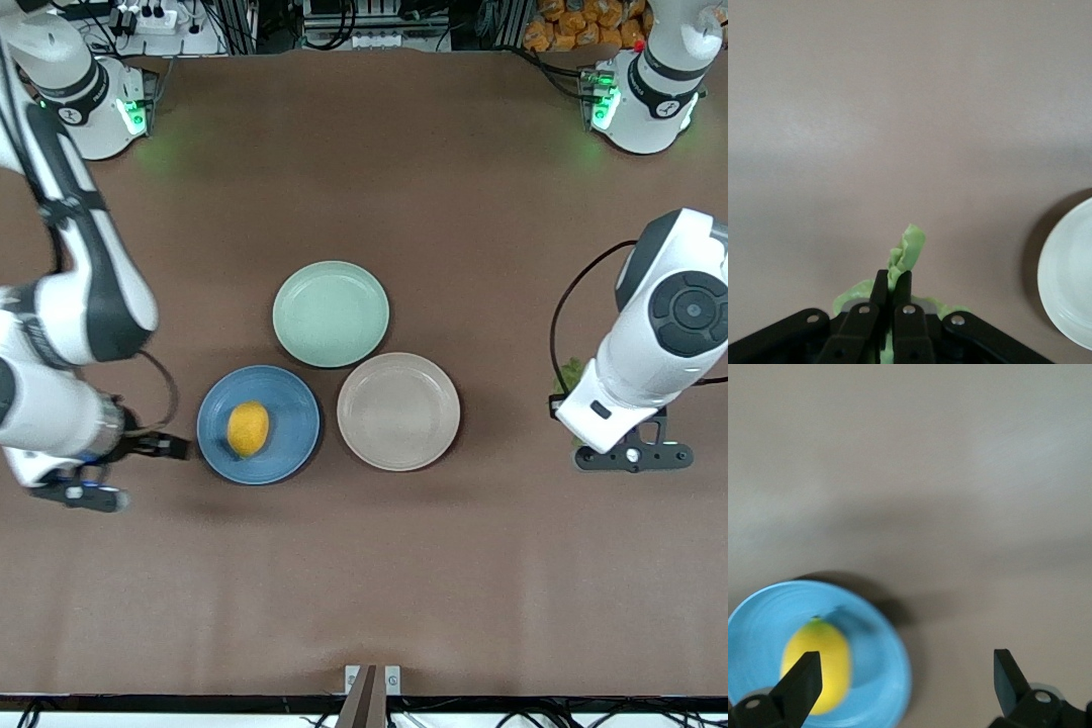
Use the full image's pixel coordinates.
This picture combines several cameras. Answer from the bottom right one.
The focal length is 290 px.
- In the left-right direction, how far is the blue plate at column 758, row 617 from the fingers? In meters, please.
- Left by 0.170 meters.
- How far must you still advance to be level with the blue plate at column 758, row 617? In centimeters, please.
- 14.9 centimeters.
